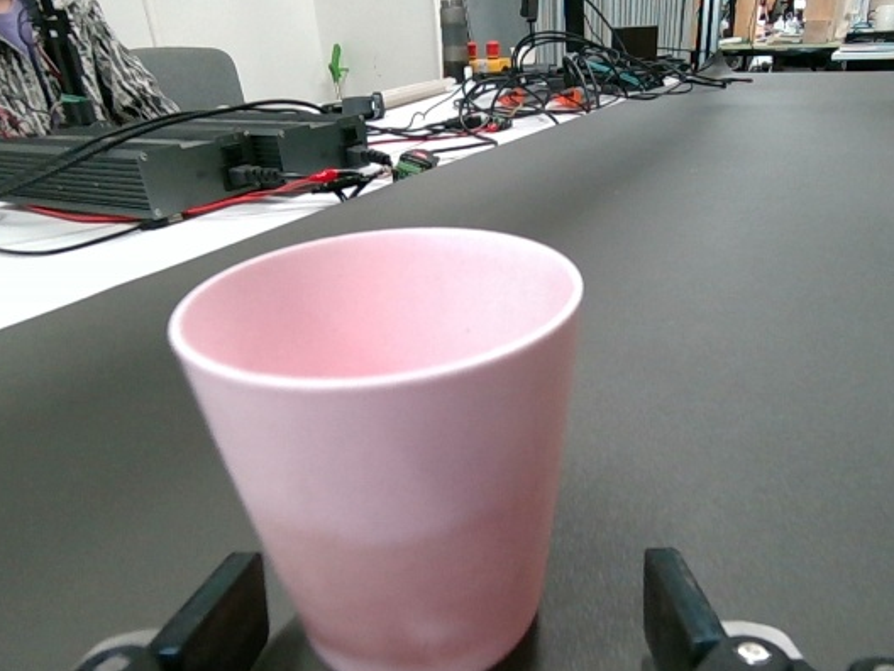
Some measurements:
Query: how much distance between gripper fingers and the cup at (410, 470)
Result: 76 mm
